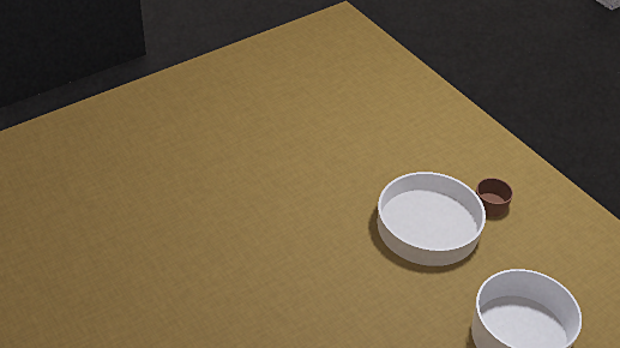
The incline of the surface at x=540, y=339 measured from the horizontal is 0 deg.
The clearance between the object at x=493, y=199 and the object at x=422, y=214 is 0.6 centimetres.
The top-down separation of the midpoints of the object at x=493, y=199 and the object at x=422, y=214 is 10.1 centimetres.
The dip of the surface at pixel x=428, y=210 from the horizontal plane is 0 deg.
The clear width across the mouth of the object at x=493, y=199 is 4.6 centimetres.
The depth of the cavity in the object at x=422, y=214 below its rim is 3.0 centimetres.
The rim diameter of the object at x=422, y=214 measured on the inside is 13.5 centimetres.
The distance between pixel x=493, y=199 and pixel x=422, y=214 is 10.7 centimetres.
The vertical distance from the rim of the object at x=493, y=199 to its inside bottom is 2.7 centimetres.
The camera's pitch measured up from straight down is 45 deg.
